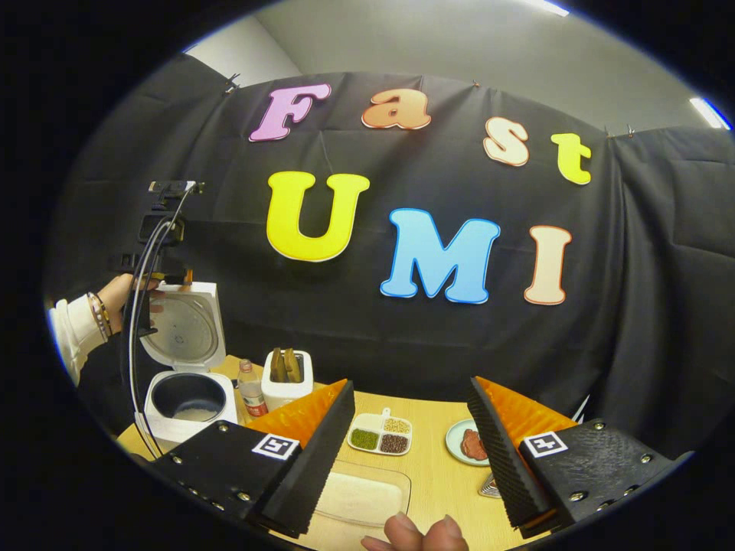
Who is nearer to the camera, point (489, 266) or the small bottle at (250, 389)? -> the small bottle at (250, 389)
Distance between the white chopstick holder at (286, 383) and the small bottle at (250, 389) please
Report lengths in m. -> ~0.089 m
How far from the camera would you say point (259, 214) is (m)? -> ~0.713 m
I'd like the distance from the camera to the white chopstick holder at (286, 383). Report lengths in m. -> ~0.475 m
